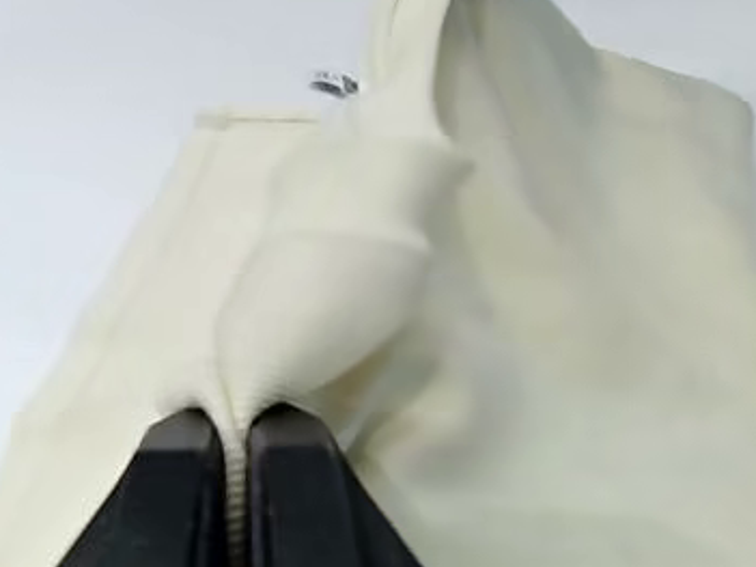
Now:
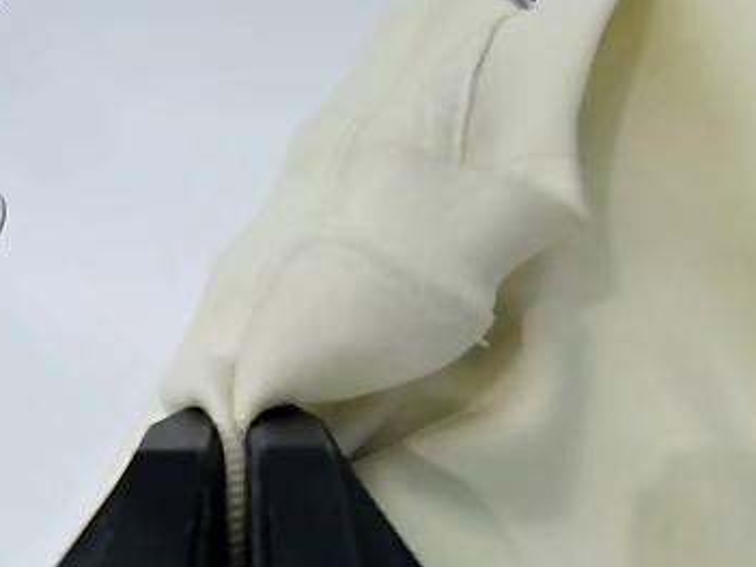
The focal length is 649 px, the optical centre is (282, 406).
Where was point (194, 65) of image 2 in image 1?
[0, 220]
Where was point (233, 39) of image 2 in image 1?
[33, 203]
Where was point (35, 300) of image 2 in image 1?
out of view
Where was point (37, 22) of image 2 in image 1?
out of view
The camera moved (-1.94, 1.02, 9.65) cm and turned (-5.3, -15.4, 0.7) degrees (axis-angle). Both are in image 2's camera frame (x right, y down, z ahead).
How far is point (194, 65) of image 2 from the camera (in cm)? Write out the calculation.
Match in image 1: (0, 220)
Lens distortion: small
Corrected for the turn = (0, 220) rotated by (5.3, 15.4, -0.7) degrees = (182, 172)
Parallax in y = 172 - 65 = 107 px
Pixels from centre = 172 - 406 = -234 px
Depth = (focal length * move down - pixels from centre * move ahead) / parallax = (649 * 1.02 - (-234) * 9.65) / 107 = (661.98 - (-2258.1)) / 107 = 2920.08 / 107 = 27.3 cm
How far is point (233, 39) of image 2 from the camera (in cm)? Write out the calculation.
Match in image 1: (33, 203)
Lens distortion: small
Corrected for the turn = (33, 203) rotated by (5.3, 15.4, -0.7) degrees = (211, 152)
Parallax in y = 152 - 39 = 113 px
Pixels from centre = 152 - 406 = -254 px
Depth = (focal length * move down - pixels from centre * move ahead) / parallax = (649 * 1.02 - (-254) * 9.65) / 113 = (661.98 - (-2451.1)) / 113 = 3113.08 / 113 = 27.5 cm
